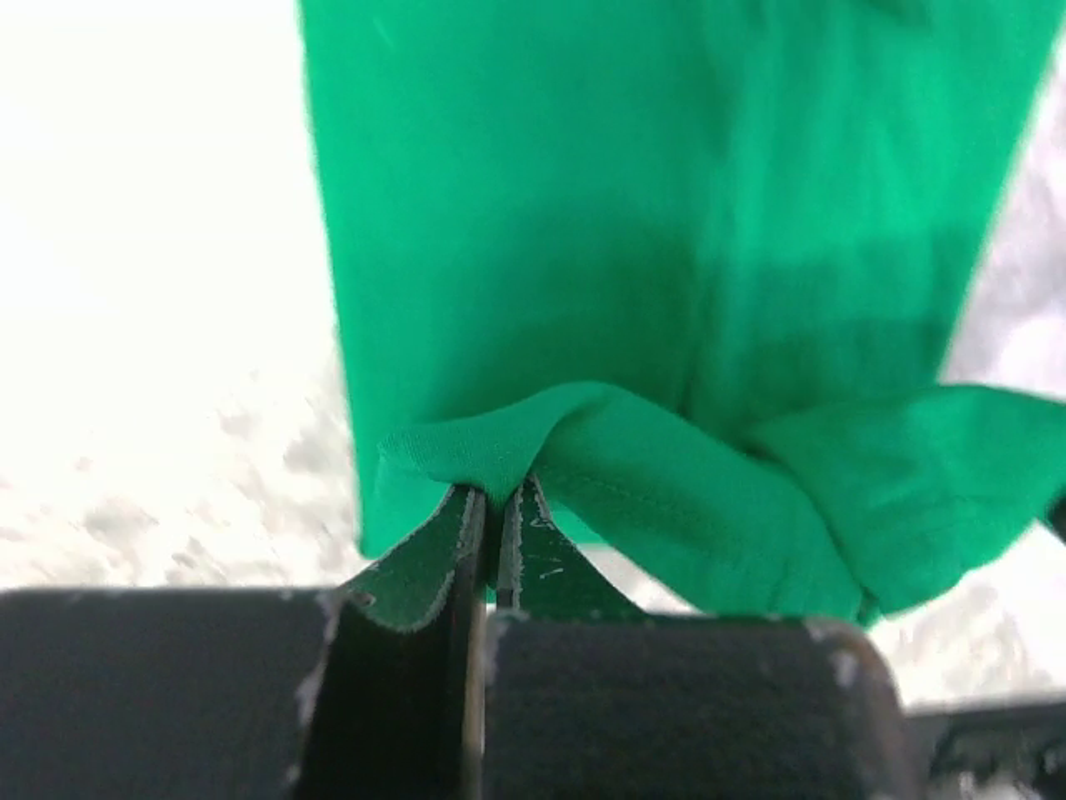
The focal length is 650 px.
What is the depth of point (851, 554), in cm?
19.8
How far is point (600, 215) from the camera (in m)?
0.204
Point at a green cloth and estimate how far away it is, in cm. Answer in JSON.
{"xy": [657, 245], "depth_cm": 21.3}
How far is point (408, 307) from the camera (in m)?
0.210
